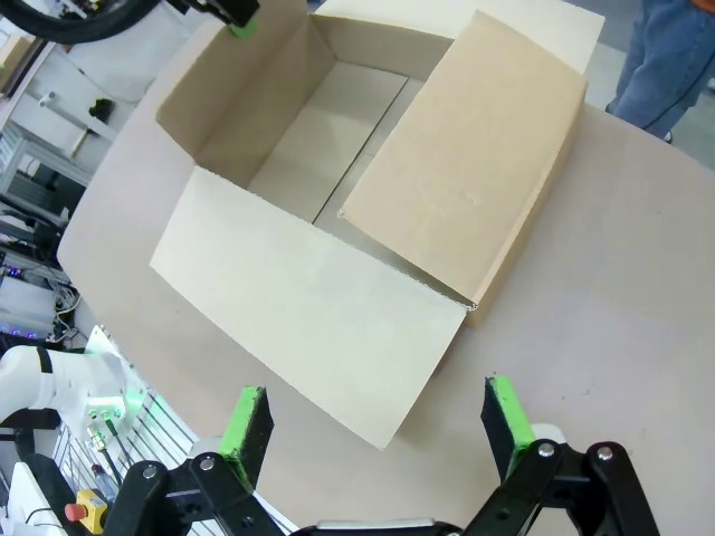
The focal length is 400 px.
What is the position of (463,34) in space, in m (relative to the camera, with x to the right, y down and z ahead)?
(0.091, -0.211, 0.301)

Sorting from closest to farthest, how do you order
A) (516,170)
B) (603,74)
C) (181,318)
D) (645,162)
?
(516,170), (645,162), (181,318), (603,74)

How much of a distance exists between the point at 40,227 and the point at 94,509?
1.730 metres

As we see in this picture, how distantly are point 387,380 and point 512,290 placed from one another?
163 mm

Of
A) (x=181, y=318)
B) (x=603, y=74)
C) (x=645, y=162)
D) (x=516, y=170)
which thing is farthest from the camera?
(x=603, y=74)

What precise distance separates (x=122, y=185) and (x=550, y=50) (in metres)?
0.690

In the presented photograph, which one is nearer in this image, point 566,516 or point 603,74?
point 566,516

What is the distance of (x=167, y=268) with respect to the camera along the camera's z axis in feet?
1.393

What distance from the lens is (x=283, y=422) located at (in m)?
0.427

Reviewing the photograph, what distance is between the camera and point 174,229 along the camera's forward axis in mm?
431

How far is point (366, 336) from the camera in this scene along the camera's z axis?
1.049 feet

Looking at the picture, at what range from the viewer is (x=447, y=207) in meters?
0.292

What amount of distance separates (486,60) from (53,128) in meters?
3.278

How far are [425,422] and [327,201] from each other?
10.58 inches

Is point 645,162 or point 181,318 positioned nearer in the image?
point 645,162

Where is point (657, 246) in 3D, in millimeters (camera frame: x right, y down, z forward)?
(308, -31, 338)

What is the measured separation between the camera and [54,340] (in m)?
1.756

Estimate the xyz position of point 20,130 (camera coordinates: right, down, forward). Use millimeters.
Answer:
(-1654, -718, 1394)

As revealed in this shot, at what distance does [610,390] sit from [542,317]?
10.1 centimetres

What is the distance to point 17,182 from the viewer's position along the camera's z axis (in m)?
1.601

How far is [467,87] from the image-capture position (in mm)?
298

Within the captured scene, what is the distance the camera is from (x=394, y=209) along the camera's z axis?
11.59 inches
